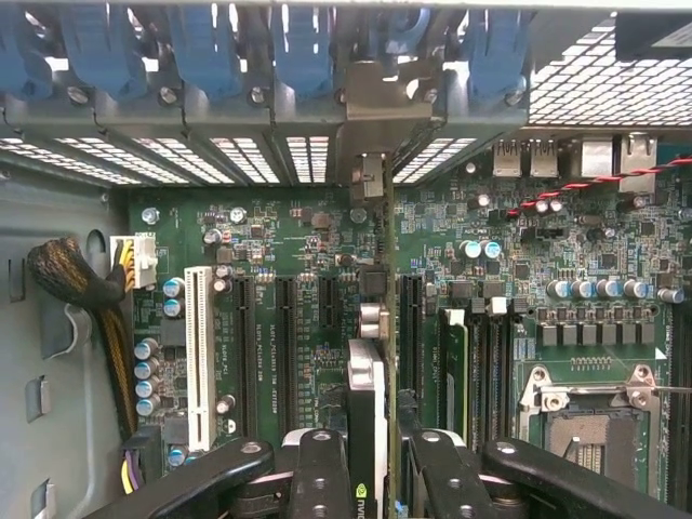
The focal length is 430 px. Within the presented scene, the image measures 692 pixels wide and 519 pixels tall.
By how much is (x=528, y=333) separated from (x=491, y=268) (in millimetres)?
39

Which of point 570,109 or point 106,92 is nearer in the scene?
point 106,92

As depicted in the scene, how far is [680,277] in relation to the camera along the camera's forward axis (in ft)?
0.72

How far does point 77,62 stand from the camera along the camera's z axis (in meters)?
0.08

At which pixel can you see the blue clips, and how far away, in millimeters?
(304, 53), 87 millimeters

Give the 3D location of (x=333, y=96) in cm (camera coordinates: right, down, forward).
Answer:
(-0.3, -3.9, 10.0)

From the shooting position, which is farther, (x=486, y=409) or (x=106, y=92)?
(x=486, y=409)

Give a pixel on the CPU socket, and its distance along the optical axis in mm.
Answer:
(590,422), 219 mm

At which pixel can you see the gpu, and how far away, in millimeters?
(368,395), 130 millimeters

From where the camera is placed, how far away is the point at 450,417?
0.694ft

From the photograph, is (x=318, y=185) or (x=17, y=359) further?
(x=318, y=185)

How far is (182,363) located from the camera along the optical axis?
20.9cm

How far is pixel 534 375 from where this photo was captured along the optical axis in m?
0.22

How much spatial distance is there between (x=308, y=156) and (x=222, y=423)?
14.3 centimetres

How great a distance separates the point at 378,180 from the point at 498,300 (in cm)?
9.6

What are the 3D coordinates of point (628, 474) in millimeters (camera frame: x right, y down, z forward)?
(150, 111, 222)

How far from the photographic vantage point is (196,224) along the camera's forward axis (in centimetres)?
20.7

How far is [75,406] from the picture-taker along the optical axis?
171 millimetres

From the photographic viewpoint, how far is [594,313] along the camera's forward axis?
218mm

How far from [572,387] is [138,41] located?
0.23 metres
